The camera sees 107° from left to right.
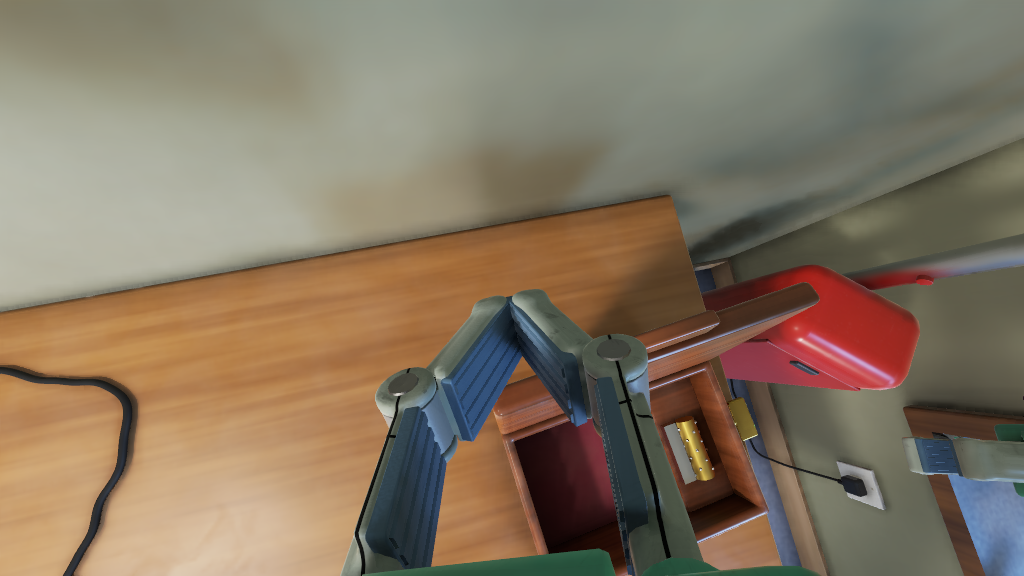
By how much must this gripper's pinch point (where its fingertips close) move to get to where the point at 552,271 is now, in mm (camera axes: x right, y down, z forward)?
(42, -33, 284)

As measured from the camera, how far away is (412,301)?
15.42 inches

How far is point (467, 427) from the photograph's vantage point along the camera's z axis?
0.10 metres

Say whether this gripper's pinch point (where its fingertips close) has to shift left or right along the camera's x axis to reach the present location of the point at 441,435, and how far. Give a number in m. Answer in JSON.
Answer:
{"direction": "left", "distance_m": 0.019}

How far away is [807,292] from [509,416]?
176 millimetres

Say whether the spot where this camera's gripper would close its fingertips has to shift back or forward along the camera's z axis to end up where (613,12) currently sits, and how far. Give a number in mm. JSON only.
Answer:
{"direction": "forward", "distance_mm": 47}

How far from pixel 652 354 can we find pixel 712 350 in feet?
0.27

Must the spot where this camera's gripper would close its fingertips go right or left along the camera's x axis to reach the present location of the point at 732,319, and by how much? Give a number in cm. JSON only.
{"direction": "right", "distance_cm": 11.6}

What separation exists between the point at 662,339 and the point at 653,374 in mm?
90

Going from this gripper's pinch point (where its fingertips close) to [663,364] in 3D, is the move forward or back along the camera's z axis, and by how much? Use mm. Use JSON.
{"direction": "forward", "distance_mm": 99}

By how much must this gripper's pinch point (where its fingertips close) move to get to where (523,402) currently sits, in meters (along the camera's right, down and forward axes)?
(0.004, 0.040, 0.060)

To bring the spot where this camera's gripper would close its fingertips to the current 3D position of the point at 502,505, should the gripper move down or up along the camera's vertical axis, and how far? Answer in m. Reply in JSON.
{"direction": "down", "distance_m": 0.191}

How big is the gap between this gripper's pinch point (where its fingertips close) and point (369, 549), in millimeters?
73

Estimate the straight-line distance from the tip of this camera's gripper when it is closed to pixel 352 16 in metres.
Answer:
0.14

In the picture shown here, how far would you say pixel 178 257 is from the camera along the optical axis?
0.33m

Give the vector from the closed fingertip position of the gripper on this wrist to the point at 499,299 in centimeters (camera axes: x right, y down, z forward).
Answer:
(-0.5, -1.2, -0.2)

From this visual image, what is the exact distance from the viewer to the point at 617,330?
0.41 m

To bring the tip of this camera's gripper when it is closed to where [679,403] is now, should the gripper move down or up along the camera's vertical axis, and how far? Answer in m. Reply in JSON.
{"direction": "down", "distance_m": 0.090}

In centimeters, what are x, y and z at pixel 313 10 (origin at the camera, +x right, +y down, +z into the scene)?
(-7.4, -10.3, 14.3)

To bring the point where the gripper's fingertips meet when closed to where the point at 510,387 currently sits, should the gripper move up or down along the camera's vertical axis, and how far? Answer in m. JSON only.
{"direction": "down", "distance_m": 0.034}
